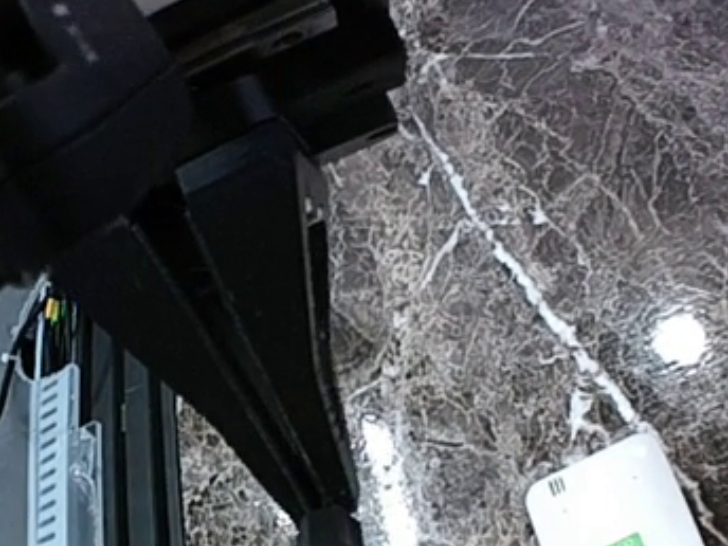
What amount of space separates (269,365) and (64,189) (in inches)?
3.33

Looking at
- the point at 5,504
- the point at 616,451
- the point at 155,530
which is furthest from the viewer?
the point at 5,504

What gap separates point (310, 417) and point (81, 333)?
376 mm

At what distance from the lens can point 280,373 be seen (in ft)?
0.427

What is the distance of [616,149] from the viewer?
330mm

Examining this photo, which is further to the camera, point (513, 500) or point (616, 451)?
point (513, 500)

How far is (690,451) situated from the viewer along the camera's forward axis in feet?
0.819

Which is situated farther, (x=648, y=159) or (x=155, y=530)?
(x=155, y=530)

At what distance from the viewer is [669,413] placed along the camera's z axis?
26.1cm

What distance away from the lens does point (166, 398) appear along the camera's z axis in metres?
0.394

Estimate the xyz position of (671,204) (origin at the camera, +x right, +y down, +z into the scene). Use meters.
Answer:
(0.136, -0.033, 0.303)

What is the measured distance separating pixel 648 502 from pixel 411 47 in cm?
30.7

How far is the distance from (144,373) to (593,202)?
0.880 feet

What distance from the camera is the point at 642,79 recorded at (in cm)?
34.1

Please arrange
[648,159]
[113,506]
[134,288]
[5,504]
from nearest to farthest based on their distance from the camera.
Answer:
1. [134,288]
2. [648,159]
3. [113,506]
4. [5,504]

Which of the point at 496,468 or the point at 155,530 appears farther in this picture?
the point at 155,530

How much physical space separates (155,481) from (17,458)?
0.449 feet

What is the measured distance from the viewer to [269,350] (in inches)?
5.06

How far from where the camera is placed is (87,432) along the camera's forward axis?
0.407 meters

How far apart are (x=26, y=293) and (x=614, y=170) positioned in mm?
435

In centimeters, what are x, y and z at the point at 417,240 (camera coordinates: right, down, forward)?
(2.7, -1.6, 36.2)

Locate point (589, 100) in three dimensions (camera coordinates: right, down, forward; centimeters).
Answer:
(11.5, -8.8, 35.1)

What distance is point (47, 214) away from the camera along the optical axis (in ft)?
0.155
